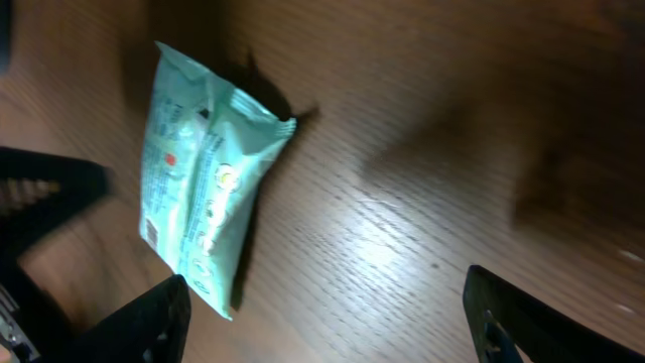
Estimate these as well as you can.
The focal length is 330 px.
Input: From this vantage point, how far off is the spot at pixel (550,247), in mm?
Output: 110 mm
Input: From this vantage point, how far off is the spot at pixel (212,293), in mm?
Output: 176 mm
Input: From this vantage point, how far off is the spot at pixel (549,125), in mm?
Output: 103 mm
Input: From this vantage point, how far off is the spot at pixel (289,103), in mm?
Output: 149 mm
